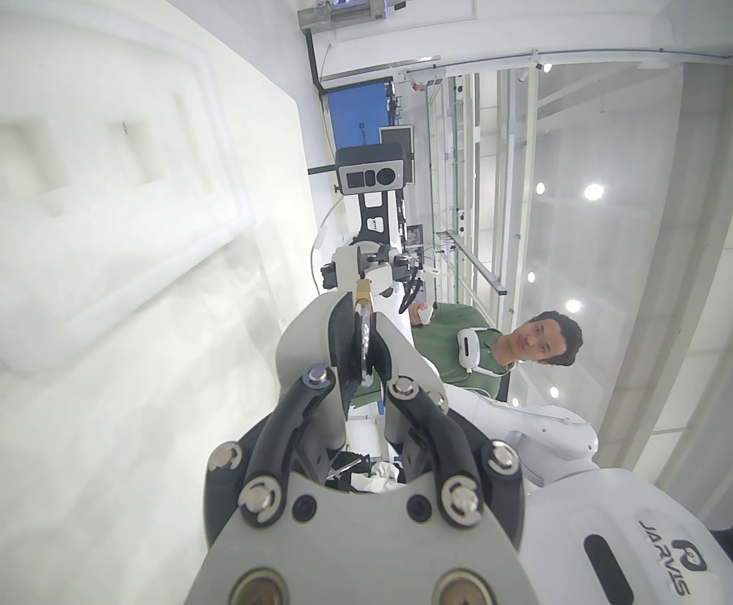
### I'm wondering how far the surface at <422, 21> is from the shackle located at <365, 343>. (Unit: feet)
14.6

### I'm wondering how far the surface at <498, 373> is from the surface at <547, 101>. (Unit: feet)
14.9

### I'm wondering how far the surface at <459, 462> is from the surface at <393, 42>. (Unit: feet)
14.5

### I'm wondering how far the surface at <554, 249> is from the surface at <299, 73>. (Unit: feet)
13.4

